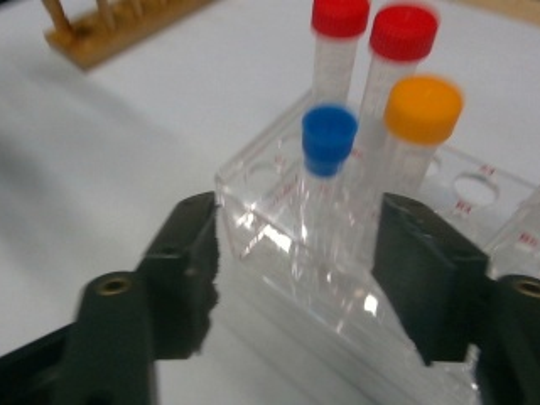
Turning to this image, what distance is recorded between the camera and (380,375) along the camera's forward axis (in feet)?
0.574

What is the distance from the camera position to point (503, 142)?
0.844ft

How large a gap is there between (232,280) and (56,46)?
0.291 m

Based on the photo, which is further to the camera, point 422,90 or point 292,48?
point 292,48

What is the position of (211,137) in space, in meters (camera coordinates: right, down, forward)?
(-0.044, -0.048, 0.273)

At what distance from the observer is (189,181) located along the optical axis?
0.249m

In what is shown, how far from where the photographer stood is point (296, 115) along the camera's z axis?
176mm

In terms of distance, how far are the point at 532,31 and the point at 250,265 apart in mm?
335

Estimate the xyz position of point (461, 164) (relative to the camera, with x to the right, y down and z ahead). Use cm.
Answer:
(8.1, -1.6, 15.7)

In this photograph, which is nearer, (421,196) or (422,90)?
(422,90)

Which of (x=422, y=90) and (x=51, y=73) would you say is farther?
(x=51, y=73)

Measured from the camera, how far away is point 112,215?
0.234m

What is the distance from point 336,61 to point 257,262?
4.50 inches

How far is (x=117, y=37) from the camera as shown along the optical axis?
33.3cm

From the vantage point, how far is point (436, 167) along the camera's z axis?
157 millimetres

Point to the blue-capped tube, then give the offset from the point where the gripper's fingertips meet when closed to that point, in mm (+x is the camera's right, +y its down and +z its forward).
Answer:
(326, 169), offset (12, -17, 3)

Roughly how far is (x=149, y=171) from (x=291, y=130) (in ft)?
0.416

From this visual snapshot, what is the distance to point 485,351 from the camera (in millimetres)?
67
